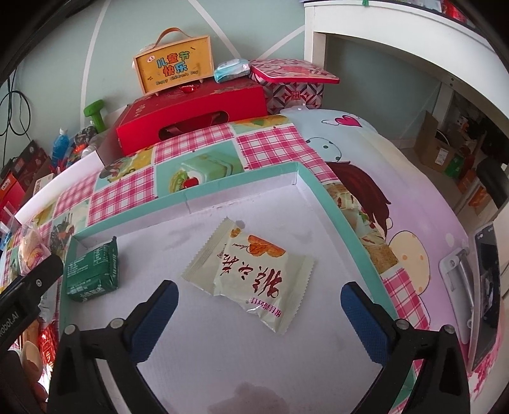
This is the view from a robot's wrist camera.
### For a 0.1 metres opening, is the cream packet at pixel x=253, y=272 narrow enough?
yes

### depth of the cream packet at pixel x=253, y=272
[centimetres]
Depth: 13.7 centimetres.

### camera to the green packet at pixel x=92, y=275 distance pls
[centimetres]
Approximately 13.6 centimetres.

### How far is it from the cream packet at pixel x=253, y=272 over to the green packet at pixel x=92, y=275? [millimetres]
160 millimetres

